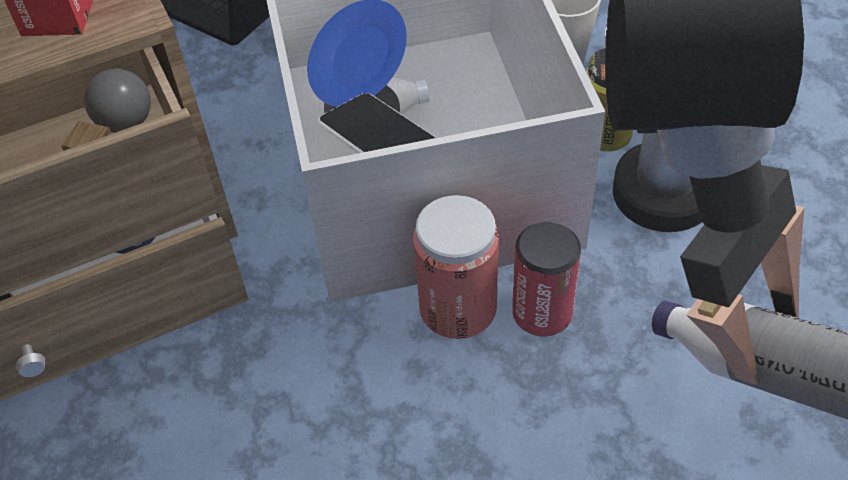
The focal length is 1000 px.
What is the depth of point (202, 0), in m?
1.440
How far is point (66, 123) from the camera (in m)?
1.075
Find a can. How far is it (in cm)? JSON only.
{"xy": [545, 278], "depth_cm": 99.3}
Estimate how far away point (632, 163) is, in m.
1.182
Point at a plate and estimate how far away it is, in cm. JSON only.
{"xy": [356, 51], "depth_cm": 124.8}
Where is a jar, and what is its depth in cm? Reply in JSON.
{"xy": [456, 266], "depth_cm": 97.9}
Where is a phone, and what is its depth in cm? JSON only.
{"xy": [371, 125], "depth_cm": 113.9}
